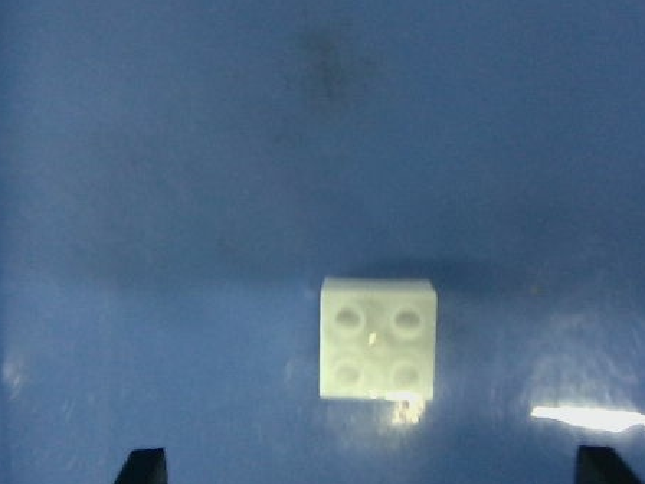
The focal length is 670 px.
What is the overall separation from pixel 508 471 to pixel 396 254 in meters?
0.090

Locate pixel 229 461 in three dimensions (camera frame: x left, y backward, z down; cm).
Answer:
(3.3, -24.3, 7.9)

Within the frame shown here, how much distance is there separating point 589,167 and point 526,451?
10.2cm

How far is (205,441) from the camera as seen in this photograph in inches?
9.49

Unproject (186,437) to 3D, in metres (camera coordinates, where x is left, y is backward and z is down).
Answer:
(0.048, -0.240, 0.069)

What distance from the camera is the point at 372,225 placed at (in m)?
0.224

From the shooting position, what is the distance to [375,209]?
0.223 metres

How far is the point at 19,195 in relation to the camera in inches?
9.03

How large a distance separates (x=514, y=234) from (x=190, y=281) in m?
0.110

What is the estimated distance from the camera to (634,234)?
0.715ft

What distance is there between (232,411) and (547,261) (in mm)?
121

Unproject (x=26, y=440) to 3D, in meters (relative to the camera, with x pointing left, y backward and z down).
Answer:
(0.107, -0.245, 0.072)

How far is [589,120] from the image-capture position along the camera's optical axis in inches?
8.54

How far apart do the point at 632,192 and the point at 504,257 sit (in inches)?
1.81

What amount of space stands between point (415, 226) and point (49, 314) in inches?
5.15

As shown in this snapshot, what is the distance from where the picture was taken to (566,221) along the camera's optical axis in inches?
8.67

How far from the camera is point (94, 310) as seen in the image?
0.763 ft

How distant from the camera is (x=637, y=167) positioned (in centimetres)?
21.5
